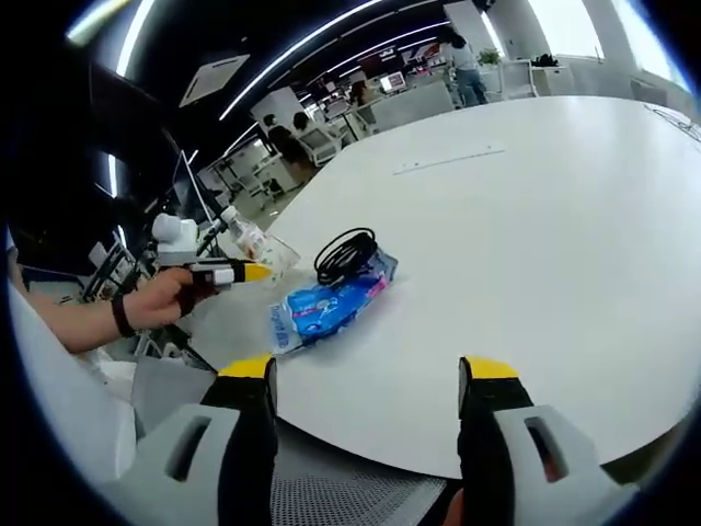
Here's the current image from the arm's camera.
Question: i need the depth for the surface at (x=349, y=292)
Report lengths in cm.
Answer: I'd say 28.1 centimetres.

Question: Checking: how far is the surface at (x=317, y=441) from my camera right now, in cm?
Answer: 18.5 centimetres or so.

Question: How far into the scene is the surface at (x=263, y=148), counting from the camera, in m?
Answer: Estimated at 4.624 metres.

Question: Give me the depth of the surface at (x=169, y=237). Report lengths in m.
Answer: It's roughly 0.232 metres from the lens.

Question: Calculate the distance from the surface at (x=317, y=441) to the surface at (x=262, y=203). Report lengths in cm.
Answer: About 475.3 centimetres.

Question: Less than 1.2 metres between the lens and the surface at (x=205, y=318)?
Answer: yes

